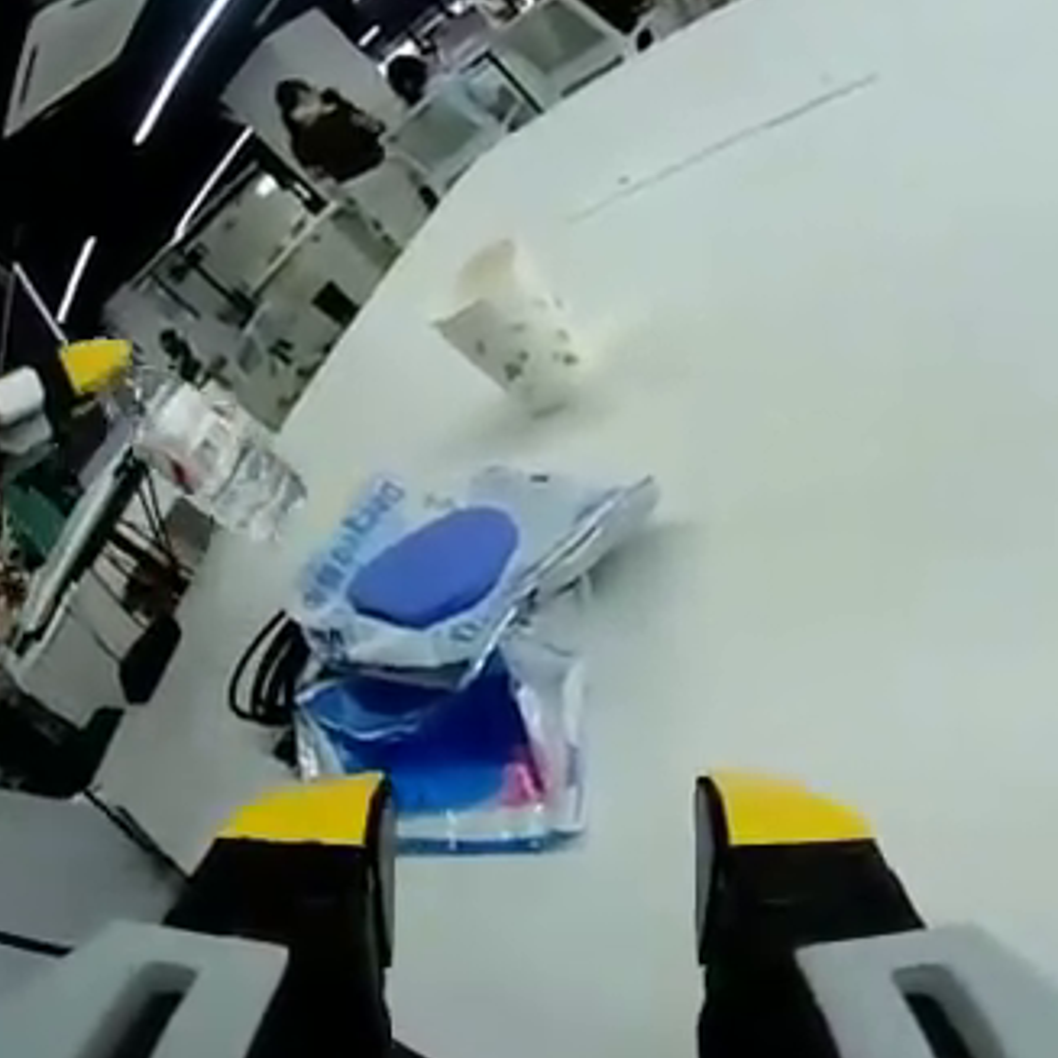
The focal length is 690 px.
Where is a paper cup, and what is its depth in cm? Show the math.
Pixel: (512, 321)
Endpoints: (480, 368), (551, 298)
Apparent span = √((551 - 480)² + (368 - 298)²) = 100 px
Physical span ≈ 5.3 cm
Depth = focal length · physical span / apparent span = 690 · 5.3 / 100 = 36.6 cm
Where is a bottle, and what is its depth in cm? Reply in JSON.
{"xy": [221, 461], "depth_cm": 37.6}
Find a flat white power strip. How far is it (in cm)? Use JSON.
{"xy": [723, 147], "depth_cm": 46.8}
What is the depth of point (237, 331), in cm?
475.5
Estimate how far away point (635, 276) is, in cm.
41.8
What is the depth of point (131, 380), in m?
0.358
